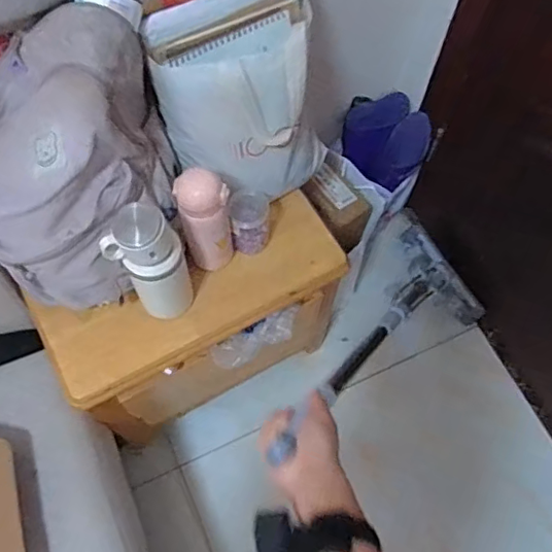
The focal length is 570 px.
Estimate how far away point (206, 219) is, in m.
0.81
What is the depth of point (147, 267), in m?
0.77
